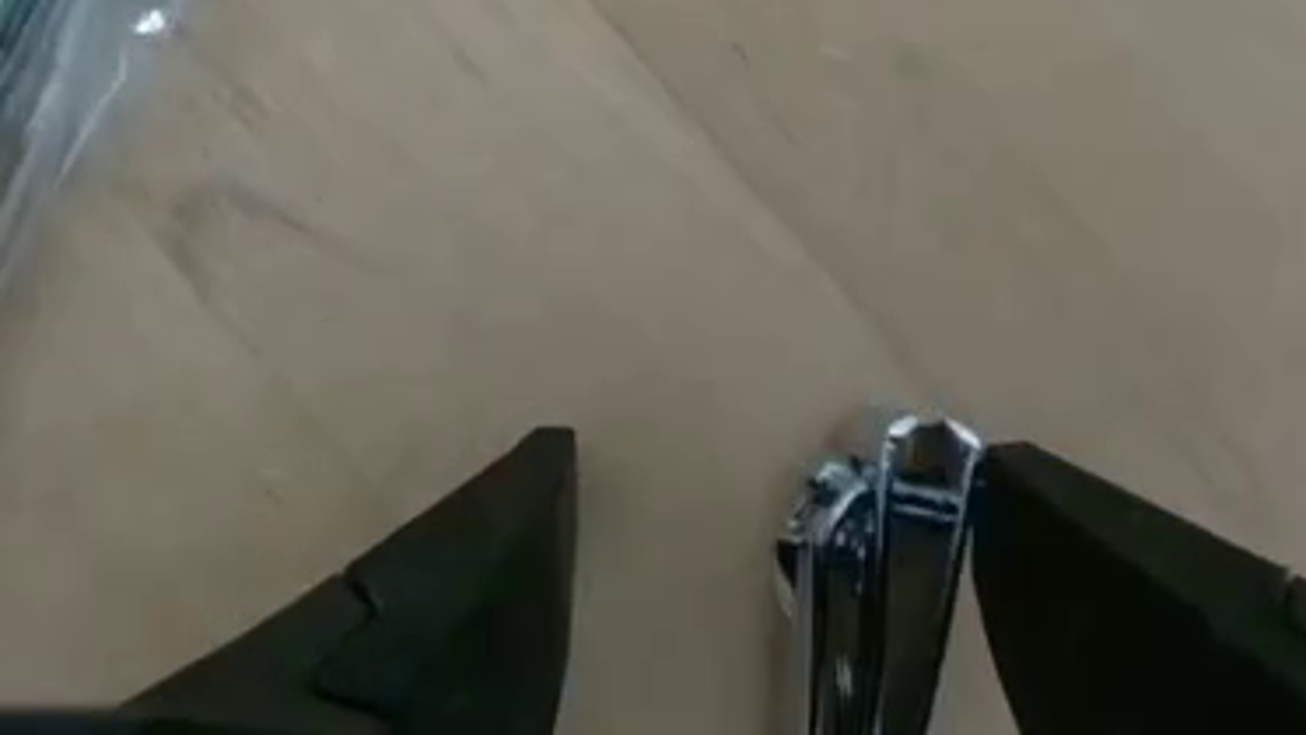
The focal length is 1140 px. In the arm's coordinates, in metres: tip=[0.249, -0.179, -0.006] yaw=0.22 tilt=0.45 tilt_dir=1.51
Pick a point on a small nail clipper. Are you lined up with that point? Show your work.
Small nail clipper: at (880, 614)
Going straight down, the gripper lands at: (766, 484)
Offset right in the image ≈ 0.010 m
Offset up in the image ≈ -0.011 m
Image right, in the arm's axes = (cos(yaw), sin(yaw)) = (cos(0.22), sin(0.22)) = (0.976, 0.218)
Image up, in the arm's axes = (-sin(yaw), cos(yaw)) = (-0.218, 0.976)
Move = offset right * image right + offset up * image up = 0.010 * (0.976, 0.218) + (-0.011) * (-0.218, 0.976) = (0.012, -0.009) m
New position = tip + move = (0.249, -0.179) + (0.012, -0.009) = (0.261, -0.188) m
Distance to move = sqrt(0.012^2 + (-0.009)^2) = 0.015 m
Lined up (within 0.02 m)? 0.015 < 0.02, so yes
